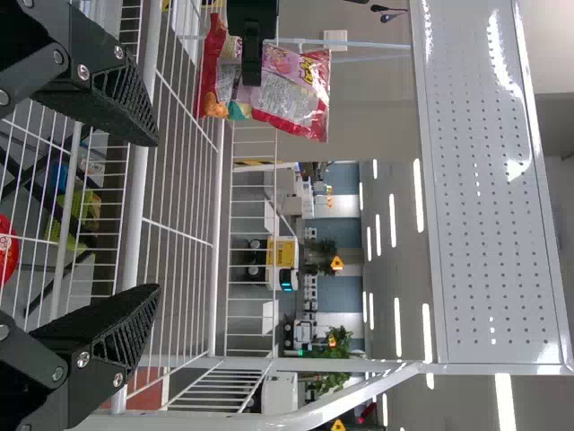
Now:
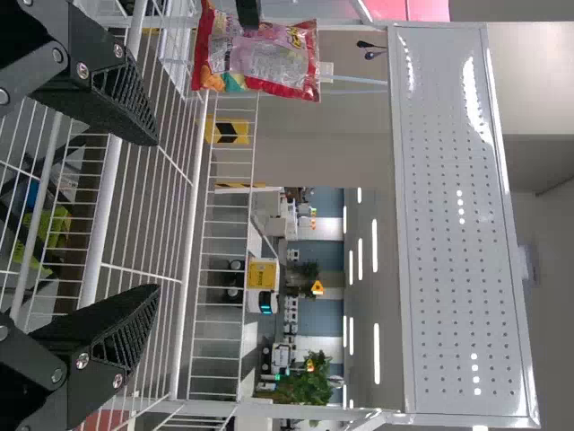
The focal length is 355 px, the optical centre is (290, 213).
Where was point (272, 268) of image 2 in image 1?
[290, 247]
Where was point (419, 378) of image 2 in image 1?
[450, 330]
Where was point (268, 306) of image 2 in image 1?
[289, 283]
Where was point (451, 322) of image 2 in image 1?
[483, 276]
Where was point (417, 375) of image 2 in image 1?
[449, 327]
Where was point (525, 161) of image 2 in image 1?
[551, 123]
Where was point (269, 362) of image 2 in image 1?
[291, 338]
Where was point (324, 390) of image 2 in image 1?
hidden
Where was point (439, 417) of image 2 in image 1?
[471, 367]
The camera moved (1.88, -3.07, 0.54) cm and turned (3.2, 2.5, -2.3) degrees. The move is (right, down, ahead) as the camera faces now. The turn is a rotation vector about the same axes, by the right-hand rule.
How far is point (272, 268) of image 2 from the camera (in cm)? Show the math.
Match in image 1: (290, 247)
Lens distortion: small
With the camera's turn undone = (290, 247) rotated by (-3.2, -2.5, 2.3) degrees = (273, 267)
Shift in x = 273 - 272 = 1 px, too small to triangulate
Estimated depth ≈ 484.8 cm
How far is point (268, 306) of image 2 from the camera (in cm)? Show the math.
Match in image 1: (289, 283)
Lens distortion: small
With the camera's turn undone = (289, 283) rotated by (-3.2, -2.5, 2.3) degrees = (270, 304)
Shift in x = 270 - 268 = 2 px, too small to triangulate
Estimated depth ≈ 467.8 cm
